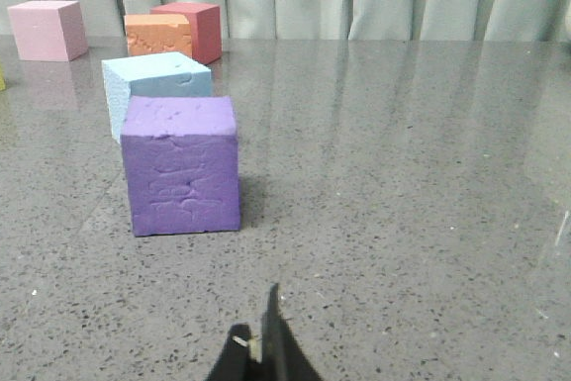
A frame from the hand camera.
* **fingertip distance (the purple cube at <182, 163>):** 15.2 centimeters.
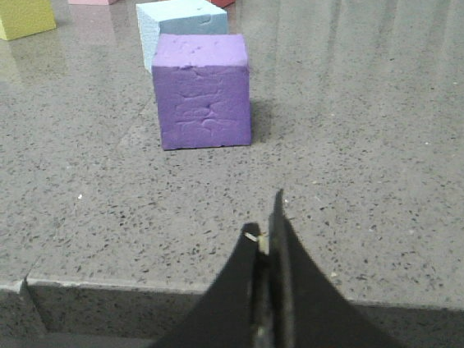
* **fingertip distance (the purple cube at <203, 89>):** 15.3 centimeters.
